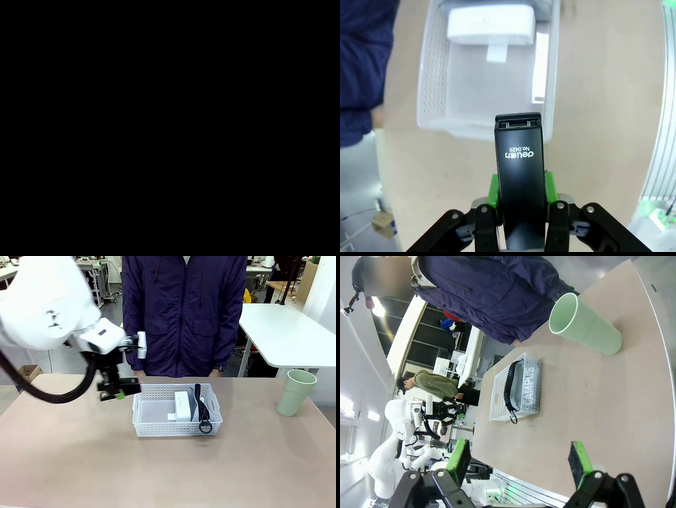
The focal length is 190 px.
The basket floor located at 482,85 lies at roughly 33.4 centimetres from the camera.
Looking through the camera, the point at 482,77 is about 33.2 centimetres away.
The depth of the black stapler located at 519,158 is 11.1 centimetres.
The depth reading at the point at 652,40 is 26.4 centimetres.
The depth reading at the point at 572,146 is 32.9 centimetres.
